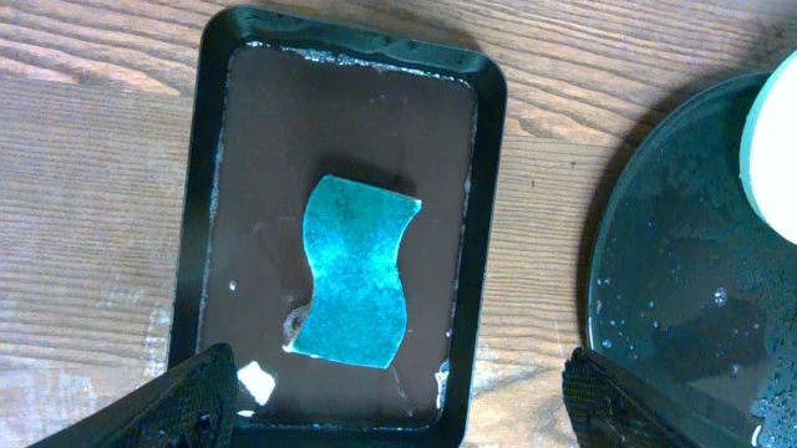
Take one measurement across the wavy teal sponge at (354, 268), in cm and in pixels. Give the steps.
Actual size ≈ 11.6 cm
Edge pixels: (343, 362), (365, 184)
Size in the image = sqrt((365 - 343)^2 + (362 - 184)^2) = 179 px
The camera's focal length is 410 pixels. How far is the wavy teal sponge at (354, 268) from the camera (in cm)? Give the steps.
Distance = focal length * actual size / size in the image = 410 * 11.6 / 179 = 26.6 cm
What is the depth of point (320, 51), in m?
0.274
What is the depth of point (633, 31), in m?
0.326
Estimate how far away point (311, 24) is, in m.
0.249
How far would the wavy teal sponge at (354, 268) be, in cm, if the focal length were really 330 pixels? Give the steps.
Distance = focal length * actual size / size in the image = 330 * 11.6 / 179 = 21.4 cm
